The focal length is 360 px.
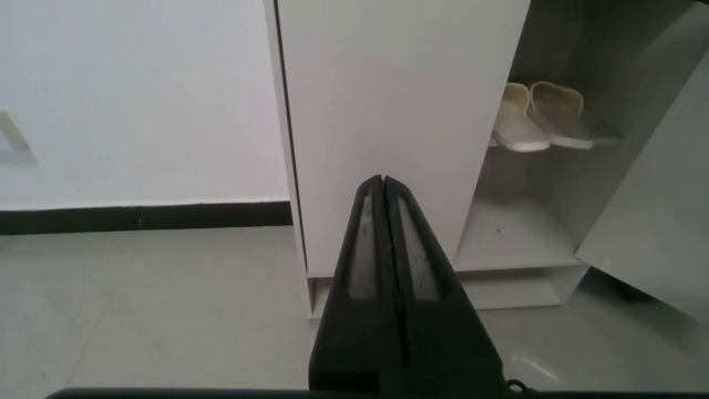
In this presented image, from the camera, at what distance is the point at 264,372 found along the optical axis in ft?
2.205

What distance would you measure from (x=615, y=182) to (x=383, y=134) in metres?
0.413

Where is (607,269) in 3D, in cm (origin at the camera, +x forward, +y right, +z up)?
(63.7, 44.8, -11.6)

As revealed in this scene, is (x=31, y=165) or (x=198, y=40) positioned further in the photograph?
(x=31, y=165)

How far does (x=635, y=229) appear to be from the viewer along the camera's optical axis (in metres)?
0.577

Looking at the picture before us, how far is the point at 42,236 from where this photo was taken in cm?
88.8

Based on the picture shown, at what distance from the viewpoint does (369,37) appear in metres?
0.375

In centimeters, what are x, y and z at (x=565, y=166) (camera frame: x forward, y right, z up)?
(72.1, 42.2, 7.4)

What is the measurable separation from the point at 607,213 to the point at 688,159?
0.441 ft

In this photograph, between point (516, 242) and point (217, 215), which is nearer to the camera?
point (516, 242)

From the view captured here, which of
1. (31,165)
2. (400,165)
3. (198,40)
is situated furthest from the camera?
(31,165)

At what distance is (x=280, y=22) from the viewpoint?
35.5 cm

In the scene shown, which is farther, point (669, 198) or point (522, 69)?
point (522, 69)

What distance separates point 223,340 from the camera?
0.711 meters

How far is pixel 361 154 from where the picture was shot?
1.539 ft

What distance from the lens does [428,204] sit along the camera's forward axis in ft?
1.766

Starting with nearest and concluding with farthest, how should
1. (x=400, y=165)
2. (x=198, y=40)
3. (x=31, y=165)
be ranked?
(x=400, y=165) < (x=198, y=40) < (x=31, y=165)

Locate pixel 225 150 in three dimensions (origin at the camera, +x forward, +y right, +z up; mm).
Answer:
(783, -274, 116)

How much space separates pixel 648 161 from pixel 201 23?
0.730m

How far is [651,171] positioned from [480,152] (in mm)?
261

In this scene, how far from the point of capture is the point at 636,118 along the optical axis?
545 mm

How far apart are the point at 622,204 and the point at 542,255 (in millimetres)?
168

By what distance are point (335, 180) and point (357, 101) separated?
0.379 ft
